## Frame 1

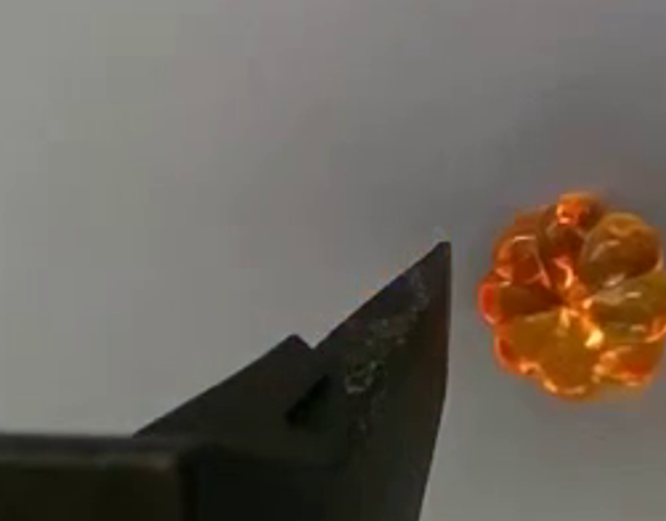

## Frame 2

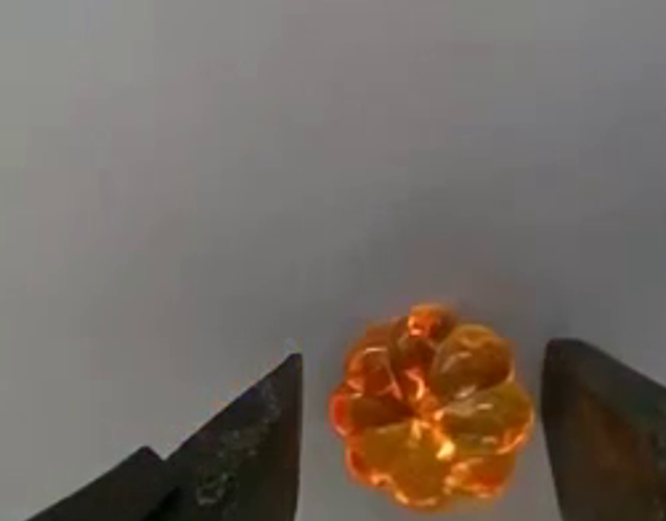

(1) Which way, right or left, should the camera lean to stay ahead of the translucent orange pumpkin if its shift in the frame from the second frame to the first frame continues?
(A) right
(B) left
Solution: A
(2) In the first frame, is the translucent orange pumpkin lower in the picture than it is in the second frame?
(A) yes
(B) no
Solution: B
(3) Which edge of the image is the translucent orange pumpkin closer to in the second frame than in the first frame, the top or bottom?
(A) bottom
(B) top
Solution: A
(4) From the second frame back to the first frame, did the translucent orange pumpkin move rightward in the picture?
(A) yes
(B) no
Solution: A
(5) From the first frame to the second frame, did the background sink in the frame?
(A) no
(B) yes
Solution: B
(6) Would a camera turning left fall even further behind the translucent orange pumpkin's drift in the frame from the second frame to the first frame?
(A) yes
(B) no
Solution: A
